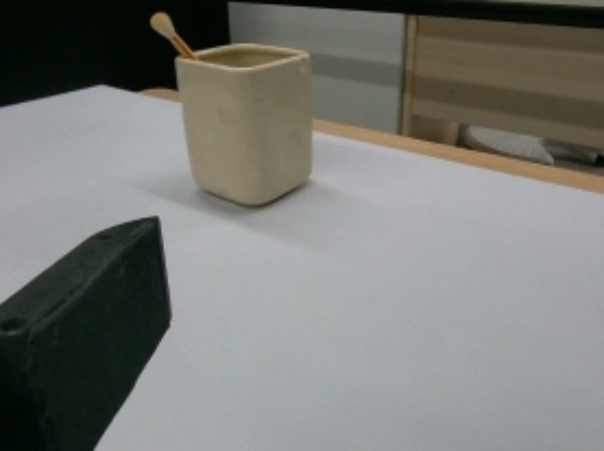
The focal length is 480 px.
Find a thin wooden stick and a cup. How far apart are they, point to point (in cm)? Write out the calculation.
Thin wooden stick: at (171, 33), depth ≈ 33.1 cm
Cup: at (249, 120), depth ≈ 32.4 cm
Gap in the image plane ≈ 8.5 cm
Depth gap = 33.1 - 32.4 = 0.7 cm
Distance = √(gap in the image plane² + depth gap²) = √(8.5² + 0.7²) = 8.5 cm
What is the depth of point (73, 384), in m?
0.064
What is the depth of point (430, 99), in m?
1.558
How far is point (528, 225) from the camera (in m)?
0.346
